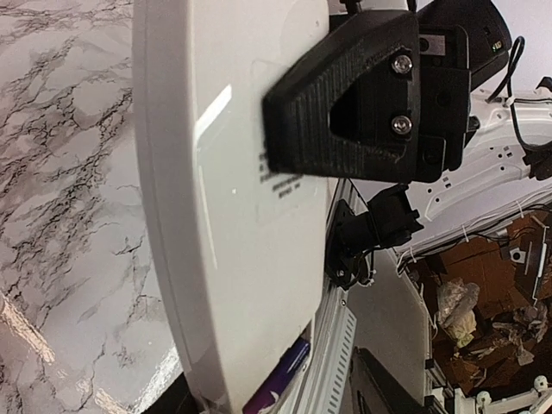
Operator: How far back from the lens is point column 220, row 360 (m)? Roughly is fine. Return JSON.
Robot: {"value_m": 0.05}
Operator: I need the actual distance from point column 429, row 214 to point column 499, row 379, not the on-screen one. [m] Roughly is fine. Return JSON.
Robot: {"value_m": 4.00}
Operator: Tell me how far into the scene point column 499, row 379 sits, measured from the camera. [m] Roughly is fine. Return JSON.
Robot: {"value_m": 2.59}
